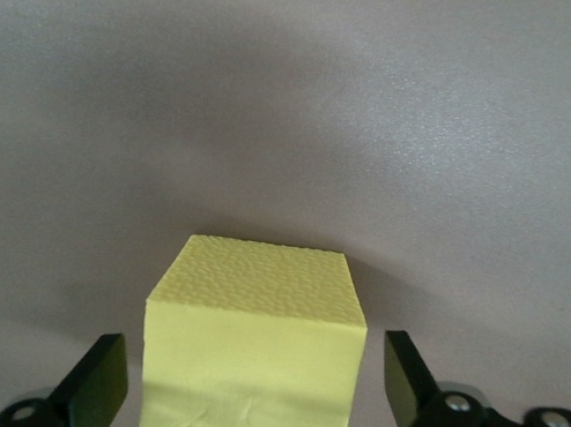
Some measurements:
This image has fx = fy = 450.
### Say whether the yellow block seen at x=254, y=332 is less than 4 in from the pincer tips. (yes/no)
yes

